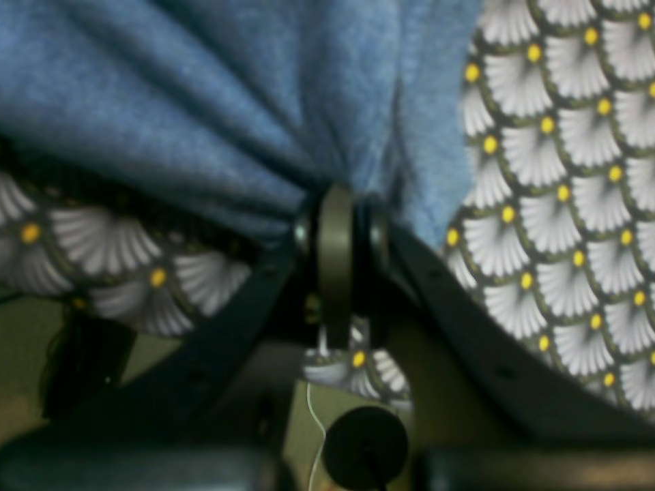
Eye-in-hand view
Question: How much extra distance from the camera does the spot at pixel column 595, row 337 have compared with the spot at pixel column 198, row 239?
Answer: By about 2.6 cm.

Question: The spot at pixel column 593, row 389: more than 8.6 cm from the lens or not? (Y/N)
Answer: Y

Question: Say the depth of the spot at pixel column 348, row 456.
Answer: 97.7 cm, roughly.

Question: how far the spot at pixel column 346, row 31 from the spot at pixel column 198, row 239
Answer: 8.3 cm or so.

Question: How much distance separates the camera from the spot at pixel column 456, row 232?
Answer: The depth is 14.7 cm.

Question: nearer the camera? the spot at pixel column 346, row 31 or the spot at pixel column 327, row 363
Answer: It looks like the spot at pixel column 346, row 31 is nearer.

